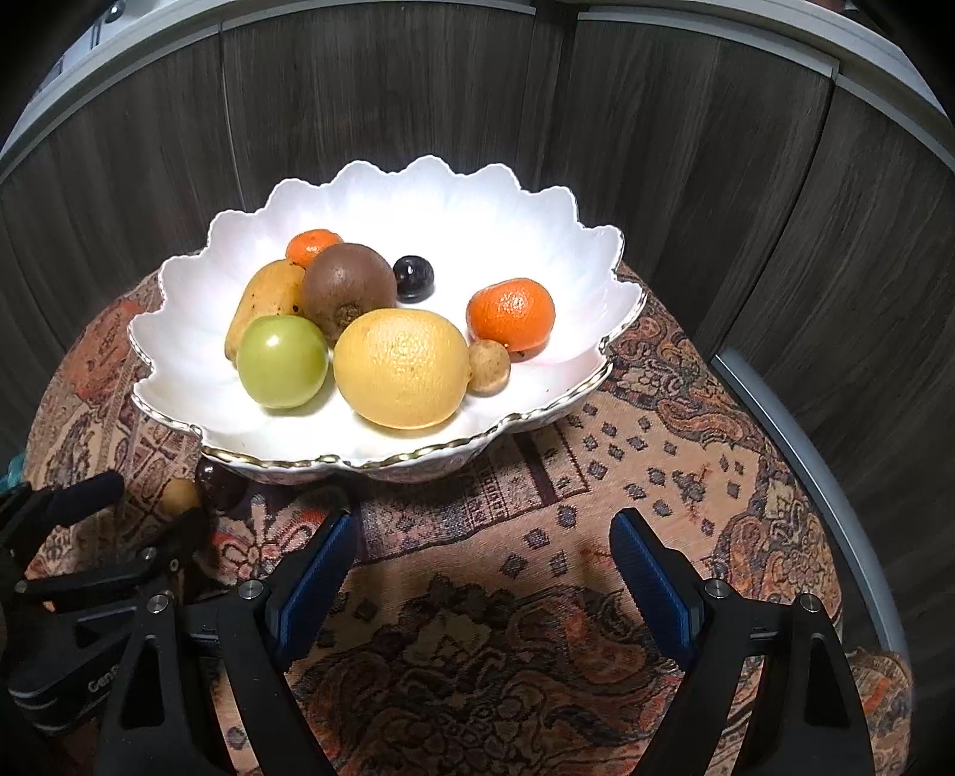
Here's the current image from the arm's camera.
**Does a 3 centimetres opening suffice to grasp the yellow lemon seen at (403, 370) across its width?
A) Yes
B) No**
B

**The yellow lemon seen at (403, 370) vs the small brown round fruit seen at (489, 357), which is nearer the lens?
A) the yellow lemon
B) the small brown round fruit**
A

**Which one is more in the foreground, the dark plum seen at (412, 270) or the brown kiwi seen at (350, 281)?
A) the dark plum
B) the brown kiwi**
B

